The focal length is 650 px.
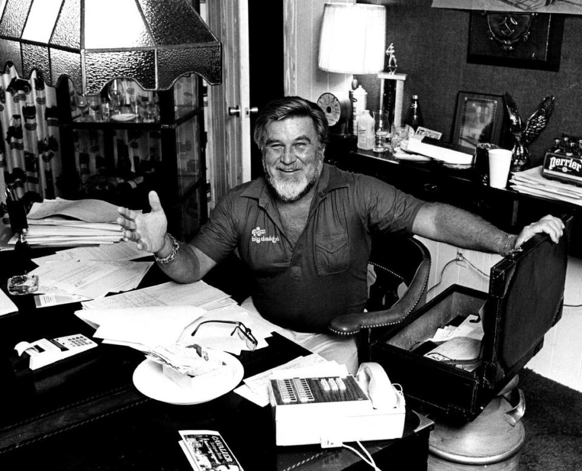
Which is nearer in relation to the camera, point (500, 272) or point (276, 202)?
point (500, 272)

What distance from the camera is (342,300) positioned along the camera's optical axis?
2312 mm

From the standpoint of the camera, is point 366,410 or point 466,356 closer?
point 366,410

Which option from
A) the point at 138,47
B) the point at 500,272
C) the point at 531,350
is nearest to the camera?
the point at 138,47

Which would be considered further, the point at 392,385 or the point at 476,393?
the point at 476,393

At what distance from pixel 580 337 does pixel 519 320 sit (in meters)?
1.32

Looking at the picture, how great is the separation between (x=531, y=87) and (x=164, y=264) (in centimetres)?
179

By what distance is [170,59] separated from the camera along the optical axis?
1.30 meters

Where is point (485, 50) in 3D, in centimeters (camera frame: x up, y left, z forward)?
(83, -88, 295)

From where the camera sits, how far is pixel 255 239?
2.28 m

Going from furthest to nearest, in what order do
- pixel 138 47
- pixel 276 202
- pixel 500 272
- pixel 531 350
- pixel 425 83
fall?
pixel 425 83 > pixel 276 202 > pixel 531 350 > pixel 500 272 > pixel 138 47

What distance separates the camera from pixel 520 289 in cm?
172

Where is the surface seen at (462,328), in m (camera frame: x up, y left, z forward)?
(-0.32, -0.59, 2.23)

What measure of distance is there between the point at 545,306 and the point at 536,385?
1183 millimetres

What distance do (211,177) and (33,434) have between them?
9.91ft

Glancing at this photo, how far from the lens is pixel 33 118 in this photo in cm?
380

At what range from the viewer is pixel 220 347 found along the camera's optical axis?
1750 mm

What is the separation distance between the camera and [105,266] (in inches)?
89.9

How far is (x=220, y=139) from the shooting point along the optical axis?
390 cm

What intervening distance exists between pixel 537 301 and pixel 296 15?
2430 mm

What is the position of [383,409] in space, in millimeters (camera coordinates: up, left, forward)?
(-361, -192, 1359)

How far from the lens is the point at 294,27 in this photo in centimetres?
374

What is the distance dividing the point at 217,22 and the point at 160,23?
254cm
